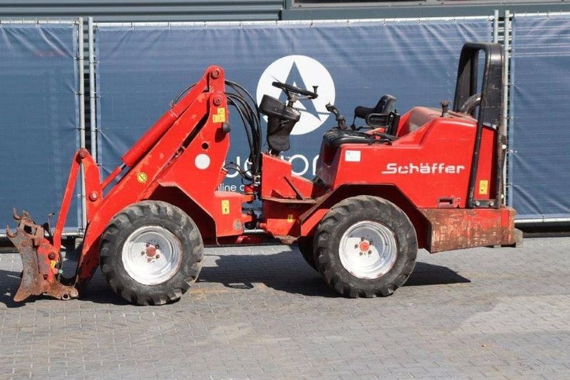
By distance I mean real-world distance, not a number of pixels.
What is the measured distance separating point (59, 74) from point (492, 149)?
197 inches

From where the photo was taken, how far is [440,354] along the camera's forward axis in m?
7.71

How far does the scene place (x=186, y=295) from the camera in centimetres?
953

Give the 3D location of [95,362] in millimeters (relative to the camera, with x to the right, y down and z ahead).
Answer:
(-1418, 1289, 7498)

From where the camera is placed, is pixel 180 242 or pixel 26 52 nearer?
pixel 180 242

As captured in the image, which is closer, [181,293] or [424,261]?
[181,293]

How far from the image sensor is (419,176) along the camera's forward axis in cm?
949

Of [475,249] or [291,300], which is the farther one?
[475,249]

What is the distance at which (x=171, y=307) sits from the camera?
29.8ft

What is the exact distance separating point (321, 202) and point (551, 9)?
701 centimetres

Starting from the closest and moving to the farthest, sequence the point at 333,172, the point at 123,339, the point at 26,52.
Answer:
1. the point at 123,339
2. the point at 333,172
3. the point at 26,52

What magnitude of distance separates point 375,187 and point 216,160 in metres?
1.53

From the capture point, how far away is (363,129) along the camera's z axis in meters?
10.9

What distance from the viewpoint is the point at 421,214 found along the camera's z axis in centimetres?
958

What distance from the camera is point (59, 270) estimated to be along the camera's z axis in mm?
9157

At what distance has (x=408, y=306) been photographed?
9152 mm

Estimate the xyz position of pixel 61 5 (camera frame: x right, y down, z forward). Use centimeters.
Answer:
(-314, -260, 1405)

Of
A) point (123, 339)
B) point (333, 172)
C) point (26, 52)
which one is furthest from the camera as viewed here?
point (26, 52)

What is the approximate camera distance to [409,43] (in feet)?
39.1

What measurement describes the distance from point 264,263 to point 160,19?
479 centimetres

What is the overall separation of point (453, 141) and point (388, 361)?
270cm

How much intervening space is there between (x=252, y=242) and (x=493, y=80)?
2.72 meters

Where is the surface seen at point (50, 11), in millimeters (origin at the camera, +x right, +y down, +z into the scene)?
(-3298, -2513, 14043)
